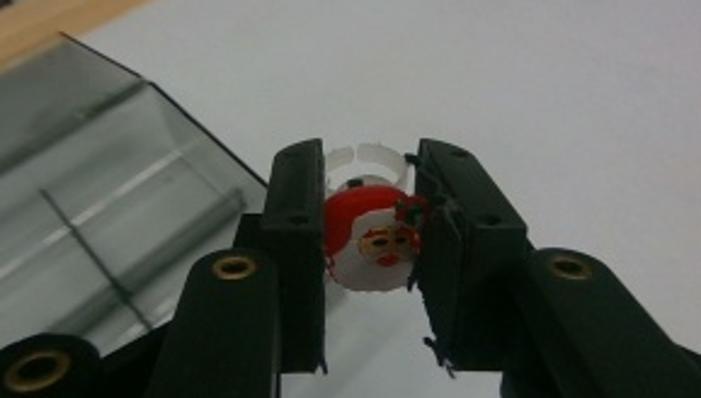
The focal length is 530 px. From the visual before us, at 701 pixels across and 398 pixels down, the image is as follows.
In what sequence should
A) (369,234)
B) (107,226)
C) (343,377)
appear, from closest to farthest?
(369,234), (343,377), (107,226)

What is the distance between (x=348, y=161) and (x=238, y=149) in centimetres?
16.5

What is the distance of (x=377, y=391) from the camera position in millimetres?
196

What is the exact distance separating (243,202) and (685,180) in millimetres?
201

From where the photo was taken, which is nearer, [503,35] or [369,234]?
[369,234]

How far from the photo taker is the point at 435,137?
263 mm

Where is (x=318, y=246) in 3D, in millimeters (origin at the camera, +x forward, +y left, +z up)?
(76, 5, -7)

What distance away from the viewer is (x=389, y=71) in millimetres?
289

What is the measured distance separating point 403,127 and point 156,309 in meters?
0.14

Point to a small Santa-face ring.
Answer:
(369, 239)

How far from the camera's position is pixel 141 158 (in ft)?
0.82

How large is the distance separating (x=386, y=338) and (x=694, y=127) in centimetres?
19.0

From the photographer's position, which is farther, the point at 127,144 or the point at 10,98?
the point at 10,98

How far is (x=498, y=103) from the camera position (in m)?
0.28

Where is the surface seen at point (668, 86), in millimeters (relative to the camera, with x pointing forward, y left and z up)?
(282, -167, 60)

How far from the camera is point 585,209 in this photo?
240 millimetres

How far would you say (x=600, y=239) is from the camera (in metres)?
0.23

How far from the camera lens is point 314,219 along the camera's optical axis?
0.08m
